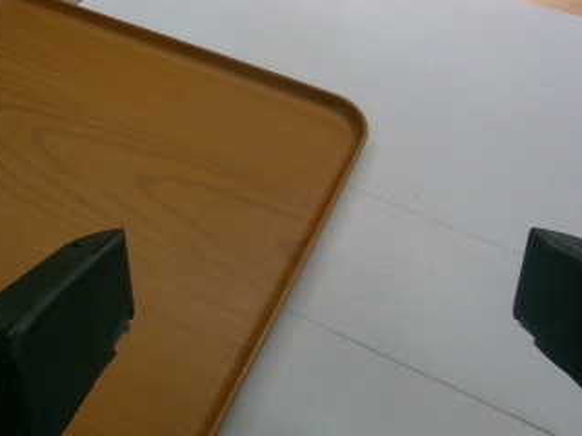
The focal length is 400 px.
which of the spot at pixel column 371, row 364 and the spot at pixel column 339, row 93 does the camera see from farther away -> spot at pixel column 339, row 93
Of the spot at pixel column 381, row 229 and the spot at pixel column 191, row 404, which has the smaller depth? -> spot at pixel column 191, row 404
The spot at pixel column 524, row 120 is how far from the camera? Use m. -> 0.309
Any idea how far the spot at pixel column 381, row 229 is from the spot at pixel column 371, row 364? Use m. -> 0.081
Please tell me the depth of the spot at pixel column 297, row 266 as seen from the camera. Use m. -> 0.217
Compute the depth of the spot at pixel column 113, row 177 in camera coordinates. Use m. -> 0.248
